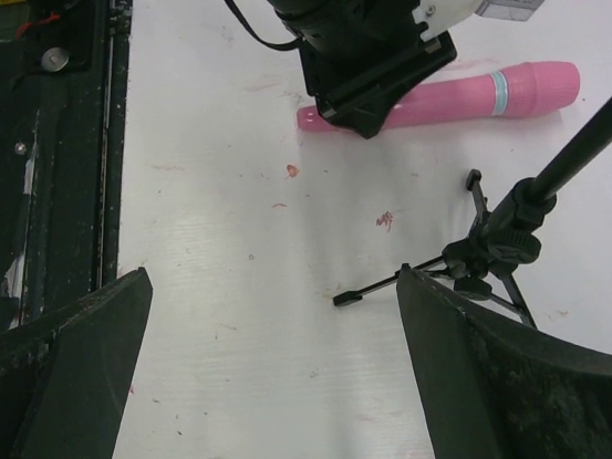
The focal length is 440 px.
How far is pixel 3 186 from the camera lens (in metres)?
0.397

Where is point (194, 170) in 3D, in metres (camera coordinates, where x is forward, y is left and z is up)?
(0.395, 0.103, 0.054)

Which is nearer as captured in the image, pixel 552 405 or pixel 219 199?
pixel 552 405

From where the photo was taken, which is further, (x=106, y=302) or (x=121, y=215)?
(x=121, y=215)

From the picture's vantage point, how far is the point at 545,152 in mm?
385

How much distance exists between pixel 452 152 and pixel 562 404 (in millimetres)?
353

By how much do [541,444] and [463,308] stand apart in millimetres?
41

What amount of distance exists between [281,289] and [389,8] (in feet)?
0.723

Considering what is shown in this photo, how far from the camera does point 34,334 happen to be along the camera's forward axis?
0.294ft

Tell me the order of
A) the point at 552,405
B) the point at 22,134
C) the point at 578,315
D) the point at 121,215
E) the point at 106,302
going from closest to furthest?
1. the point at 552,405
2. the point at 106,302
3. the point at 578,315
4. the point at 121,215
5. the point at 22,134

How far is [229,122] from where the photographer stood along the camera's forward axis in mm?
409

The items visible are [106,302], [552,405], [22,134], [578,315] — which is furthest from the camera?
[22,134]

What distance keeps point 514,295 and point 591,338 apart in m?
0.101

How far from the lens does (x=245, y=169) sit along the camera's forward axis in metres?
0.393

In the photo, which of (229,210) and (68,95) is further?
(68,95)

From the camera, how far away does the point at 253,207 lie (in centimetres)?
38.1

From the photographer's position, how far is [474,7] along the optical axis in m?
0.245

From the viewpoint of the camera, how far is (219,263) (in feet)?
1.203

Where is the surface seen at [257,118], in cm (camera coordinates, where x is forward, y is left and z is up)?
(40.8, 4.6, 10.5)

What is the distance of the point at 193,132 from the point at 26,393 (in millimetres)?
355

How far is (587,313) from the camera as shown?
34.2 centimetres

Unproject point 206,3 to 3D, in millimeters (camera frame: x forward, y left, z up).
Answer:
(454, 107, 241)

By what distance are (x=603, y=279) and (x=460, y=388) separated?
32.2 cm
